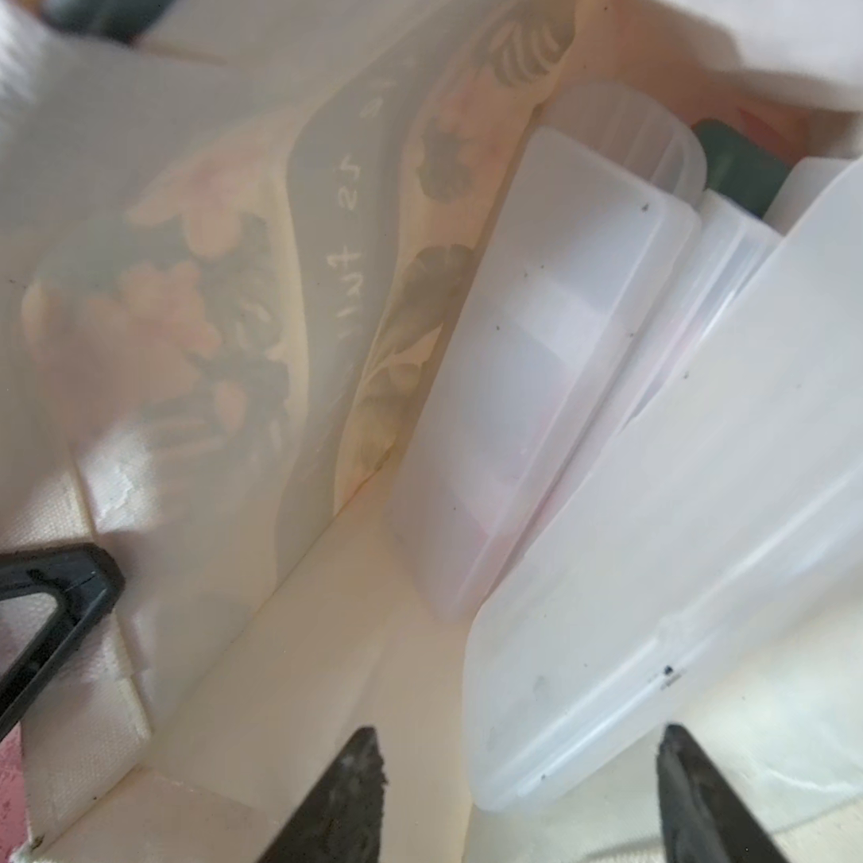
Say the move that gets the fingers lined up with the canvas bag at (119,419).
Left: 11cm, then up: 3cm.
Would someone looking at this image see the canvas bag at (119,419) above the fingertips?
Yes.
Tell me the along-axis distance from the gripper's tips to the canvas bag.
~8cm.
